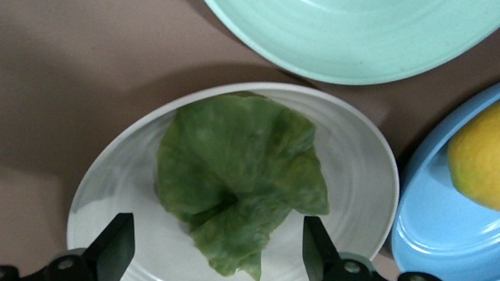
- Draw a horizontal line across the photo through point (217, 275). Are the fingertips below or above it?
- The fingertips appear above point (217, 275) in the photo.
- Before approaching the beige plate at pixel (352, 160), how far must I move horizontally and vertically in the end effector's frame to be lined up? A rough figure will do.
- Go 83 mm right and 29 mm up.
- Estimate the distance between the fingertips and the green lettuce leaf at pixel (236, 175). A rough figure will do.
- Approximately 31 mm.
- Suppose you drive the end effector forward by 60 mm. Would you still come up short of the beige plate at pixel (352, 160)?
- Nope.
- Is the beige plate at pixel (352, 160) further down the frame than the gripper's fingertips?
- Nope.
